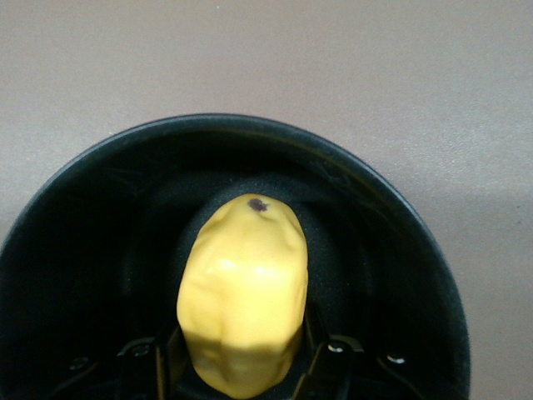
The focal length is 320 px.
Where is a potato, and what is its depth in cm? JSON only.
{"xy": [244, 292], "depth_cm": 11.8}
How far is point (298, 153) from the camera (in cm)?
11.1
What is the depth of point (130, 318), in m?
0.187
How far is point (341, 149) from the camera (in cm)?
9.9
